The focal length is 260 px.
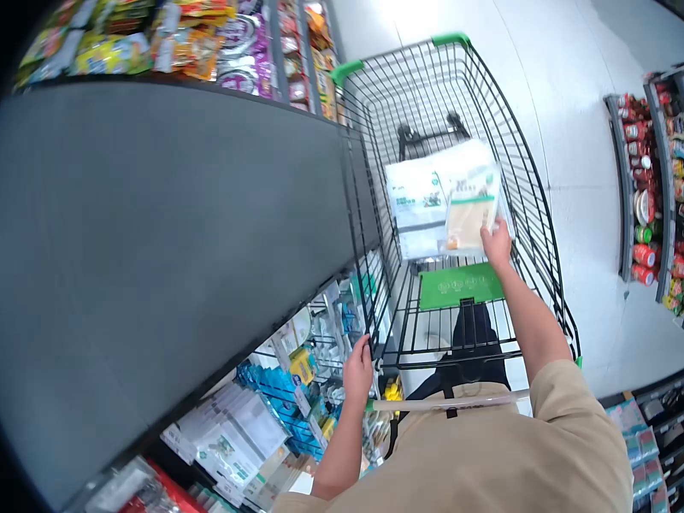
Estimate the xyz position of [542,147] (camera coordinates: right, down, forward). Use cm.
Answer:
(98.2, -56.5, 94.3)

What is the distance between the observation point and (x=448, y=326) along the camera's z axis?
1.117 meters

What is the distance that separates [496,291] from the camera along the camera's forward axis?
0.587 metres

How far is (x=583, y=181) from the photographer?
2.892ft

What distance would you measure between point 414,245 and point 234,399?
734mm

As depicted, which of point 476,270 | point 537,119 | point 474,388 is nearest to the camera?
point 474,388

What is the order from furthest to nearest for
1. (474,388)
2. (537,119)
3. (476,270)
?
(537,119) > (476,270) > (474,388)

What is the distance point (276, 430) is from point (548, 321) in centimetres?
72.6

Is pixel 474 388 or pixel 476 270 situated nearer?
pixel 474 388

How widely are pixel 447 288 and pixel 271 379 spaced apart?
0.619 metres

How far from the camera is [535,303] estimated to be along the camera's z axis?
0.355 metres

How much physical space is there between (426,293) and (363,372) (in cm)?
29.2

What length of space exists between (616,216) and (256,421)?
1.913m

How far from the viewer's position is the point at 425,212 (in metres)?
0.812

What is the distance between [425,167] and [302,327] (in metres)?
0.656

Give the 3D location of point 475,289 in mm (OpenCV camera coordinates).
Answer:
(354, 88, 633)

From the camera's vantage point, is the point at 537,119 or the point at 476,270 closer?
the point at 476,270

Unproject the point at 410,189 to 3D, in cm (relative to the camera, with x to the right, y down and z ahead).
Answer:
(22.1, -22.2, 82.0)

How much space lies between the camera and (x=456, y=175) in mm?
748

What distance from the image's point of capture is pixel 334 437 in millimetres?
457

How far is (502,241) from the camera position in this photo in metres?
0.518

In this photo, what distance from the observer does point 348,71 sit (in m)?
0.543
